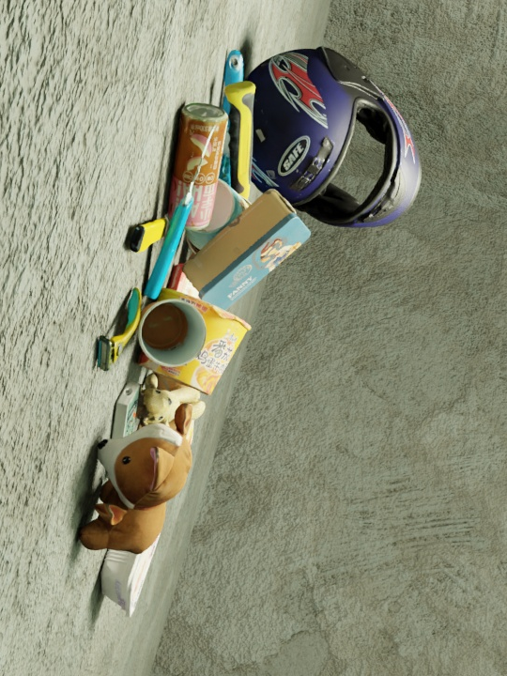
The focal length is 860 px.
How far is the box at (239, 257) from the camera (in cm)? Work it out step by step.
Edge pixels: (198, 294), (294, 209)
Real size across the line of sight ≈ 17.3 cm
Size in pixels = √((294 - 198)² + (294 - 209)²) = 128 px
Depth = focal length · real size / size in pixels = 860 · 17.3 / 128 = 116.2 cm
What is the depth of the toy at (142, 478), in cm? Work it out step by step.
Edge pixels: (179, 406), (146, 550)
Real size across the line of sight ≈ 18.2 cm
Size in pixels = √((179 - 146)² + (550 - 406)²) = 148 px
Depth = focal length · real size / size in pixels = 860 · 18.2 / 148 = 105.8 cm
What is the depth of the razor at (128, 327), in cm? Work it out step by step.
Edge pixels: (142, 295), (96, 367)
Real size across the line of sight ≈ 9.5 cm
Size in pixels = √((142 - 96)² + (367 - 295)²) = 85 px
Depth = focal length · real size / size in pixels = 860 · 9.5 / 85 = 96.1 cm
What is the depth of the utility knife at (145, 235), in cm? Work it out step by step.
Edge pixels: (124, 241), (166, 229)
Real size across the line of sight ≈ 5.0 cm
Size in pixels = √((166 - 124)² + (241 - 229)²) = 44 px
Depth = focal length · real size / size in pixels = 860 · 5.0 / 44 = 97.7 cm
